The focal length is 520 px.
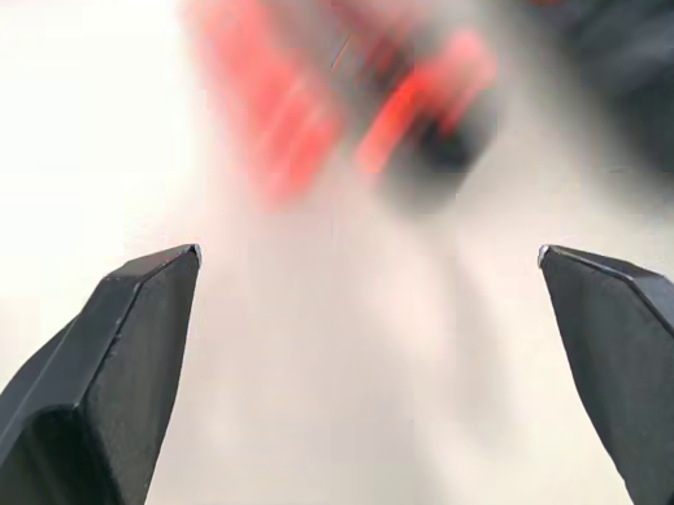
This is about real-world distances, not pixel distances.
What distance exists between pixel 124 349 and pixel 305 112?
0.123 metres

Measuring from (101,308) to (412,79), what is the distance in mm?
142

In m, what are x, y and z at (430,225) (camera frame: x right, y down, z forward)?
(0.029, -0.009, 0.164)

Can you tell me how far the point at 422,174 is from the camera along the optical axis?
0.549ft

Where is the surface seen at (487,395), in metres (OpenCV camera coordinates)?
(0.042, 0.040, 0.146)

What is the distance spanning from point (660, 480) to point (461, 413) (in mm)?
76

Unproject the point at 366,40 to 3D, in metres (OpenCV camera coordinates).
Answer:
(0.011, -0.078, 0.187)

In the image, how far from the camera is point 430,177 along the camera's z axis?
0.167 m

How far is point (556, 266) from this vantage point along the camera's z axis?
0.099 meters

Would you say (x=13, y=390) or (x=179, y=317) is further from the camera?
(x=179, y=317)

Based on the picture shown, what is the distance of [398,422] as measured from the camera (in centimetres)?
14.2

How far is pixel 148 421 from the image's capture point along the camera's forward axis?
7.5 centimetres

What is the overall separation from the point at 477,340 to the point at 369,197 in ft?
0.180

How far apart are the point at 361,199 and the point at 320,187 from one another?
0.014 m

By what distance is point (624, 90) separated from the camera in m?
0.179

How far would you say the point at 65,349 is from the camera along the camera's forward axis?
0.064 meters

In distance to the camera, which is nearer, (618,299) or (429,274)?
(618,299)

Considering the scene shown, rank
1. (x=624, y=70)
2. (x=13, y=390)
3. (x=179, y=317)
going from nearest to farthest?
1. (x=13, y=390)
2. (x=179, y=317)
3. (x=624, y=70)

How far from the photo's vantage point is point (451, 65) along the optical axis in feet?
0.601

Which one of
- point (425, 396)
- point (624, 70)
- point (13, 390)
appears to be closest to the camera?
point (13, 390)

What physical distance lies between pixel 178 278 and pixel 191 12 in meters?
0.142

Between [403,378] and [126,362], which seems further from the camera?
[403,378]

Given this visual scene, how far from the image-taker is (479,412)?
144mm
